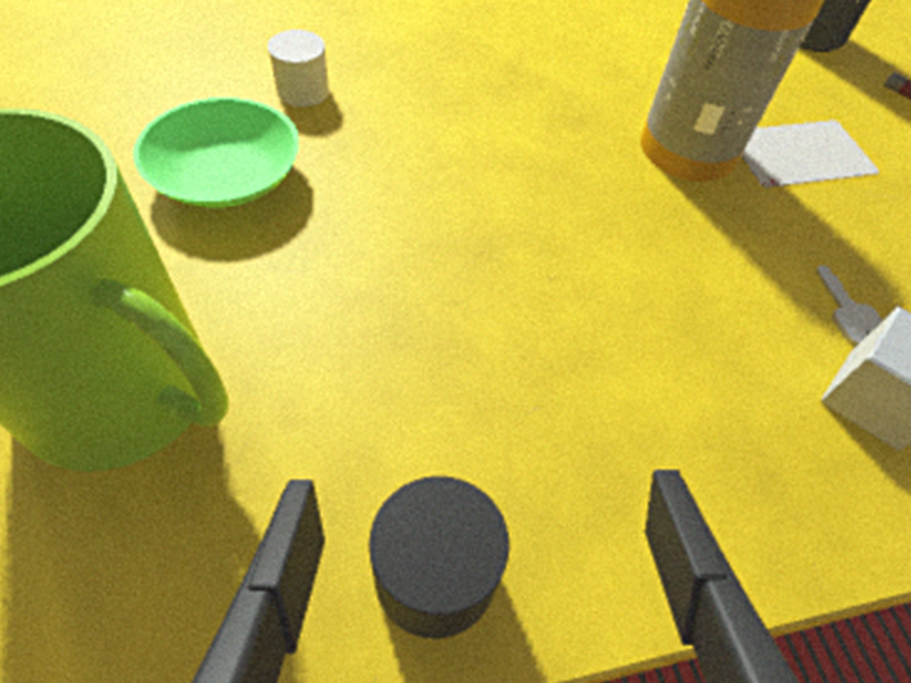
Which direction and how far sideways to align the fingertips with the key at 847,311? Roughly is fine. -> About 0.20 m right, I think.
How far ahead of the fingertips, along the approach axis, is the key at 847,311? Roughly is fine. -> About 0.21 m along the axis.
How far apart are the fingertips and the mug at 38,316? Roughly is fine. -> My estimate: 0.15 m.
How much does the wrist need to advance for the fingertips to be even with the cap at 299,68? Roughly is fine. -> 0.32 m forward.
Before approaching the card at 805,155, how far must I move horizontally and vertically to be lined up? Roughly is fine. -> Correction is 0.22 m right and 0.01 m up.
